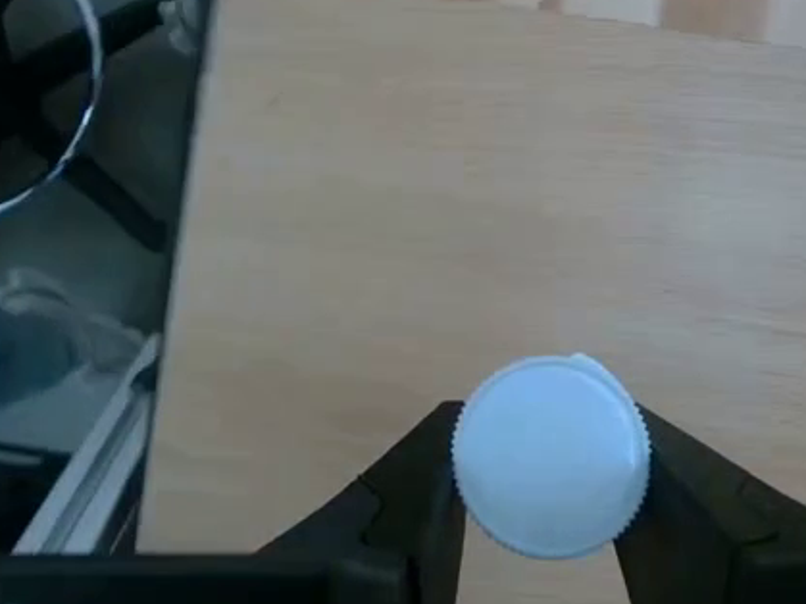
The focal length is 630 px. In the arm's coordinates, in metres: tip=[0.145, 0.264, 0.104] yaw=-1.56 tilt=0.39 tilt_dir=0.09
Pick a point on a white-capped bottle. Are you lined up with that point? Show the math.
White-capped bottle: pixel (551, 451)
Where the gripper would land: (531, 428)
Gap right in the picture ≈ 0.001 m
Gap up in the picture ≈ 0.001 m
Picture right, in the arm's axes = (cos(yaw), sin(yaw)) = (cos(-1.56), sin(-1.56)) = (0.011, -1.000)
Picture up, in the arm's axes = (-sin(yaw), cos(yaw)) = (1.000, 0.011)
Move = gap right · picture right + gap up · picture up = 0.001 · (0.011, -1.000) + 0.001 · (1.000, 0.011) = (0.001, -0.001) m
Target = tip + move = (0.145, 0.264) + (0.001, -0.001) = (0.146, 0.263) m
Length of the move = √(0.001² + (-0.001)²) = 0.001 m
Lined up (within 0.02 m)? 0.001 < 0.02, so yes
